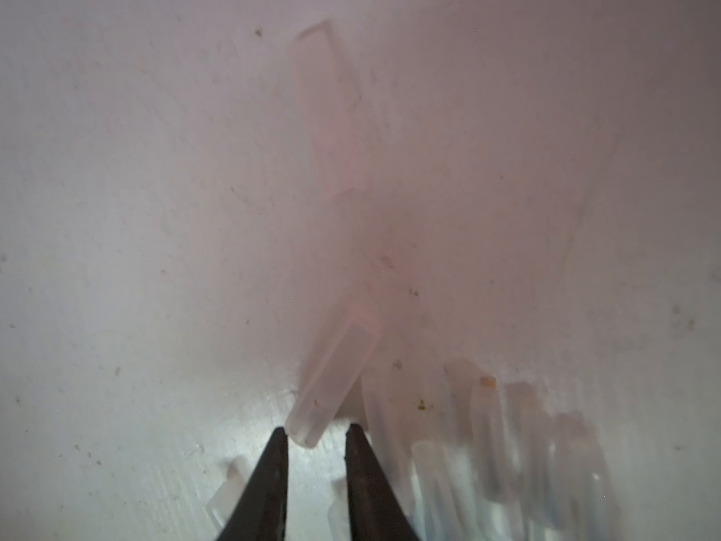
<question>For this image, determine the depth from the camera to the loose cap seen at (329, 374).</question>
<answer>10.4 cm.</answer>
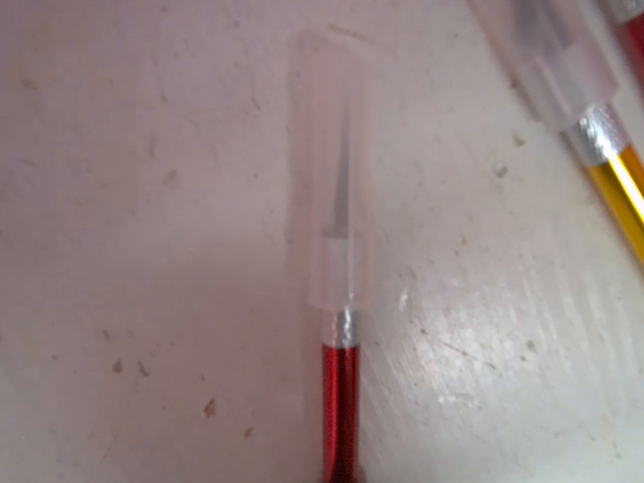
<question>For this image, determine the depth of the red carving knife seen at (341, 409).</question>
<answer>8.6 cm.</answer>
